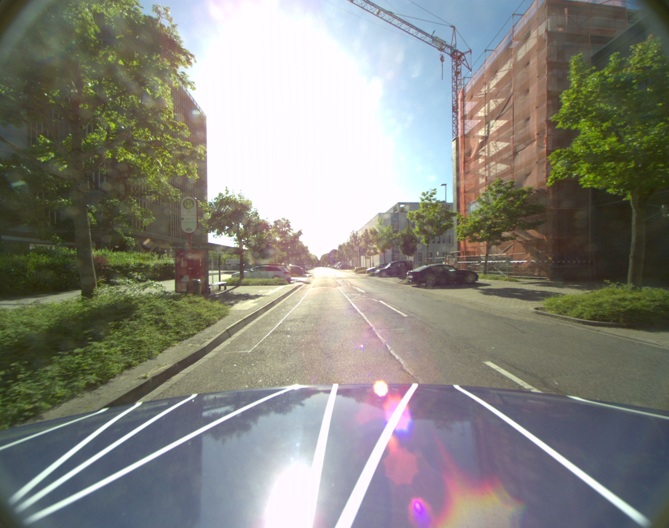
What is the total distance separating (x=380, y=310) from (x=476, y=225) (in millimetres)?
13642

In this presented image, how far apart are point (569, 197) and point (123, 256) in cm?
3272

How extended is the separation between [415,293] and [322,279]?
12.9 m

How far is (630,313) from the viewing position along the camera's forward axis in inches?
215

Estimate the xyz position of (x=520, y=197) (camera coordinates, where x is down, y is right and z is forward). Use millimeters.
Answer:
(-5295, 14115, 17966)

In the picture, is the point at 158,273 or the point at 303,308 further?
the point at 158,273

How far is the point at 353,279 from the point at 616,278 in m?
20.2

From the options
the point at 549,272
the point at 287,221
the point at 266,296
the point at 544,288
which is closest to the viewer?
the point at 266,296

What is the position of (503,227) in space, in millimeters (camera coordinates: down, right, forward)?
(-2958, 12779, 17949)

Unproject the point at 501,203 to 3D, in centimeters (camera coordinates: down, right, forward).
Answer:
(-446, 1158, 1645)

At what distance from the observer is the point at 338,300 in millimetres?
10596

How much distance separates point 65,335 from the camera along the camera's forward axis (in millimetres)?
3396

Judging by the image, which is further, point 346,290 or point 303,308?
point 346,290

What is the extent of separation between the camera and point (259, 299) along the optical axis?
34.4ft

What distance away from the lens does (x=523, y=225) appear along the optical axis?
635 inches

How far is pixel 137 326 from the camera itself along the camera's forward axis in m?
4.34

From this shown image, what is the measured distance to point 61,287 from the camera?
1157cm

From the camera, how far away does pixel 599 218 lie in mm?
17301

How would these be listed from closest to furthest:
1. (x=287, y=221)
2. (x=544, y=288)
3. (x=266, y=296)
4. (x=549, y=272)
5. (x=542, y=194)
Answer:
(x=266, y=296), (x=544, y=288), (x=549, y=272), (x=542, y=194), (x=287, y=221)

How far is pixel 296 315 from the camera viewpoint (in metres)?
7.82

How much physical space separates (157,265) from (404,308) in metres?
20.0

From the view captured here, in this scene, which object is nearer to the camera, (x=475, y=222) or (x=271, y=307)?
(x=271, y=307)

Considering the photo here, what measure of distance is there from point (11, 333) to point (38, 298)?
11.1 m
